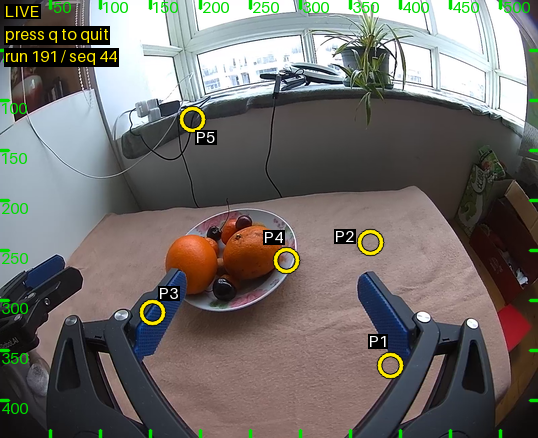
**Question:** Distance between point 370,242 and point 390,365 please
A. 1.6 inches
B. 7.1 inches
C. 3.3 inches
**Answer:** B.

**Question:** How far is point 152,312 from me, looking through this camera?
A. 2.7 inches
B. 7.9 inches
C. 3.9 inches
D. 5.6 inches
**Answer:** A.

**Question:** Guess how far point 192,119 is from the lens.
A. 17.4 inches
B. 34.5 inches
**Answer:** A.

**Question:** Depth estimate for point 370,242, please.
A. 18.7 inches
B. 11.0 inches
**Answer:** B.

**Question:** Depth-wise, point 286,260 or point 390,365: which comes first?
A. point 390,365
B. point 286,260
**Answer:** A.

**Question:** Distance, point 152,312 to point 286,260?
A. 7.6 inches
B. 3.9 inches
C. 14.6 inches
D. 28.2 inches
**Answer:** A.

